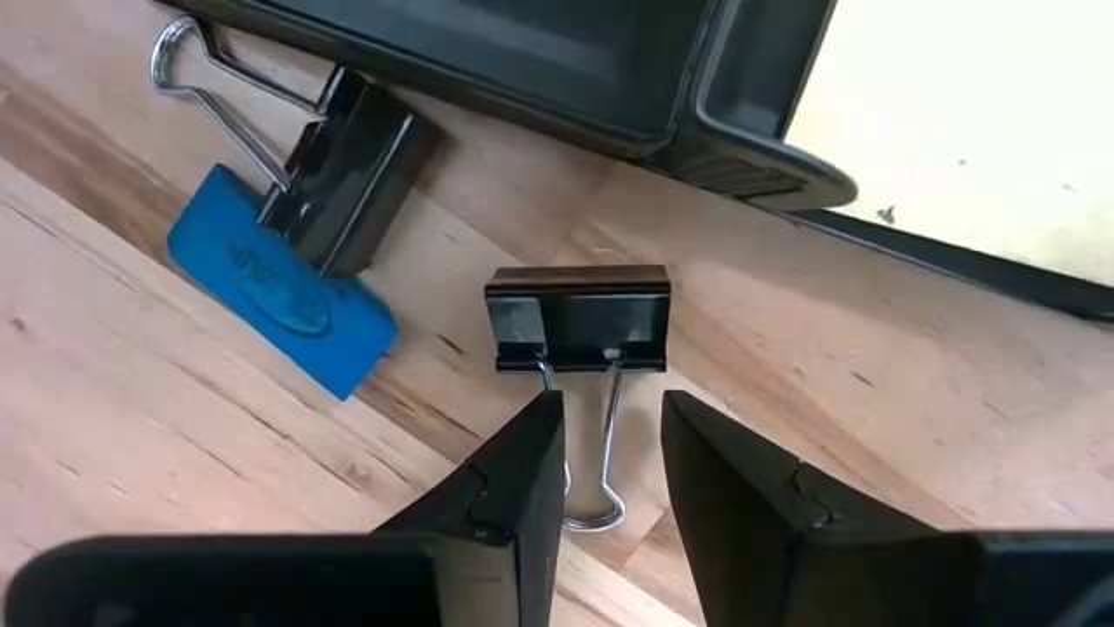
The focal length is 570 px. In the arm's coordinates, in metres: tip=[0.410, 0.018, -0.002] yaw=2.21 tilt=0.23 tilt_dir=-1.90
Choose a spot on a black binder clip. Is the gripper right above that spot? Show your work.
Black binder clip: at (578, 323)
Where the gripper would land: (621, 403)
Error right in the picture ≈ -0.008 m
Error up in the picture ≈ 0.018 m
Picture right, in the arm's axes = (cos(yaw), sin(yaw)) = (cos(2.21), sin(2.21)) = (-0.597, 0.803)
Picture up, in the arm's axes = (-sin(yaw), cos(yaw)) = (-0.803, -0.597)
Move = error right × picture right + error up × picture up = -0.008 × (-0.597, 0.803) + 0.018 × (-0.803, -0.597) = (-0.010, -0.017) m
Goal = tip + move = (0.410, 0.018) + (-0.010, -0.017) = (0.400, 0.001) m
Length of the move = √((-0.010)² + (-0.017)²) = 0.01972 m
Lined up (within 0.02 m)? 0.01972 < 0.02, so yes
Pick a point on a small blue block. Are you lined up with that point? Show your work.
Small blue block: at (279, 298)
Where the gripper would land: (621, 403)
Error right in the picture ≈ -0.066 m
Error up in the picture ≈ 0.022 m
Picture right, in the arm's axes = (cos(yaw), sin(yaw)) = (cos(2.21), sin(2.21)) = (-0.597, 0.803)
Picture up, in the arm's axes = (-sin(yaw), cos(yaw)) = (-0.803, -0.597)
Move = error right × picture right + error up × picture up = -0.066 × (-0.597, 0.803) + 0.022 × (-0.803, -0.597) = (0.022, -0.066) m
Goal = tip + move = (0.410, 0.018) + (0.022, -0.066) = (0.432, -0.048) m
Length of the move = √(0.022² + (-0.066)²) = 0.070 m
Lined up (within 0.02 m)? 0.070 ≥ 0.02, so no
